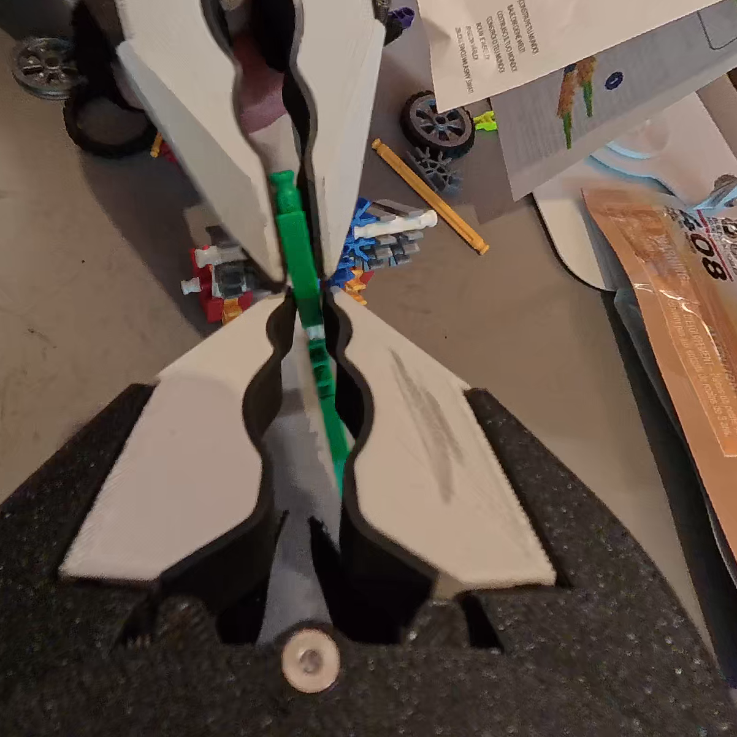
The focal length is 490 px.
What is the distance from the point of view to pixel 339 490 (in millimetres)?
208

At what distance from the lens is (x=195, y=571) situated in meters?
0.06

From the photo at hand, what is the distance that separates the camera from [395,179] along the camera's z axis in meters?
0.27

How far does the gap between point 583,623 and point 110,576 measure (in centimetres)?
5.8

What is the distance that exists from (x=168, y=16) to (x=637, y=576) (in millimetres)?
139

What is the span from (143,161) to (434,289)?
0.16 m

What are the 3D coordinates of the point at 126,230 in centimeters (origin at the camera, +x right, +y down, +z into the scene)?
(-11.4, -6.5, 21.5)

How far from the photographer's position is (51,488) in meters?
0.07

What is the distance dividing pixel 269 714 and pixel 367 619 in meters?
0.16

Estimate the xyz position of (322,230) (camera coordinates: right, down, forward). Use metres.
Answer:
(-0.012, -0.035, 0.120)

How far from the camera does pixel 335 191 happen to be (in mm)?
119

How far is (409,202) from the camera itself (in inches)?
10.63

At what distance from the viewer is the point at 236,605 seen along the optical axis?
0.18 metres

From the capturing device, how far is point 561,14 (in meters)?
0.17

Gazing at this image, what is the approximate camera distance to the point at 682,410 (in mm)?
249

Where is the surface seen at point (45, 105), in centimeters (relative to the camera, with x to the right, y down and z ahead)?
(-16.2, -13.2, 22.2)

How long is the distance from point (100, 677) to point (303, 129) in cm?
12.0
